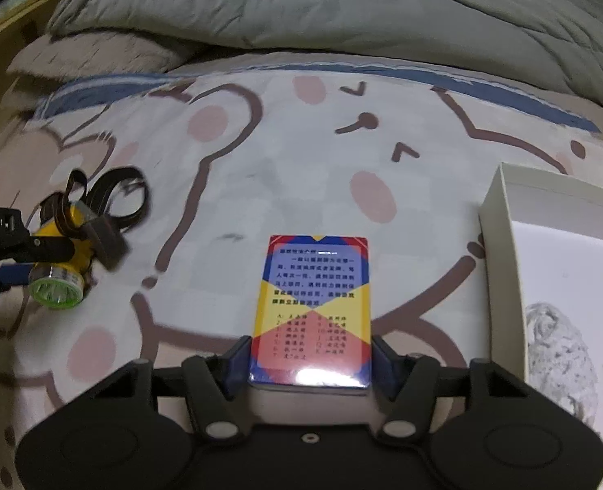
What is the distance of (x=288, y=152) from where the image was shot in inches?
9.27

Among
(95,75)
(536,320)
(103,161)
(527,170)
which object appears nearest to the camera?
(536,320)

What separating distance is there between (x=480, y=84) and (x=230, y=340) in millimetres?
396

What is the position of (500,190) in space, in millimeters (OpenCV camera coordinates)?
(118, -35, 151)

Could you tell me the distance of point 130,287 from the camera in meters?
0.190

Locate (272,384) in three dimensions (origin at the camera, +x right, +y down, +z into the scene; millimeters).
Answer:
(-13, 59, 119)

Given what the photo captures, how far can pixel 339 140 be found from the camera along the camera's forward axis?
23.7 centimetres

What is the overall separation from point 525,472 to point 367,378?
8.7 centimetres

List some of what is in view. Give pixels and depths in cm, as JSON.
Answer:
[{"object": "card box", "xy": [313, 303], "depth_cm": 13.4}, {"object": "grey quilt", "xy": [347, 18], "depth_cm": 35.0}, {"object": "open white box", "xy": [503, 246], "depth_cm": 14.1}]

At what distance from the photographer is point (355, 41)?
37.2 centimetres

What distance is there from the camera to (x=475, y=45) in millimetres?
324

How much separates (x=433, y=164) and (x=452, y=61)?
280 millimetres

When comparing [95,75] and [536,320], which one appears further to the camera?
[95,75]

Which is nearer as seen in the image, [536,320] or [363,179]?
[536,320]

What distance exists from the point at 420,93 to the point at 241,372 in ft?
0.906

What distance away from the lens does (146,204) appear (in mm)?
233

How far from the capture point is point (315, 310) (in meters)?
0.133

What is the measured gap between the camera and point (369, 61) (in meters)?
0.363
